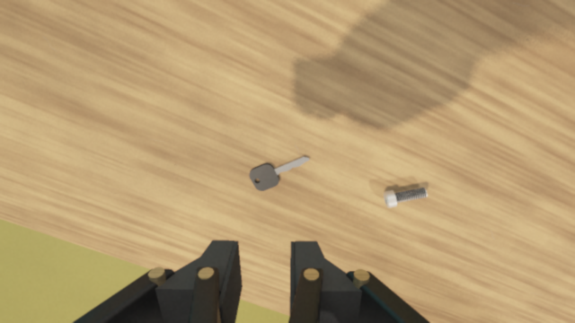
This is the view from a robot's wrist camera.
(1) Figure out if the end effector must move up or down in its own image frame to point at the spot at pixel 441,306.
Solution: down
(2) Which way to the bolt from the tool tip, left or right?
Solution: right
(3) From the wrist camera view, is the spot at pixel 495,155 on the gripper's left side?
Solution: Nope
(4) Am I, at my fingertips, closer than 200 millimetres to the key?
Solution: Yep
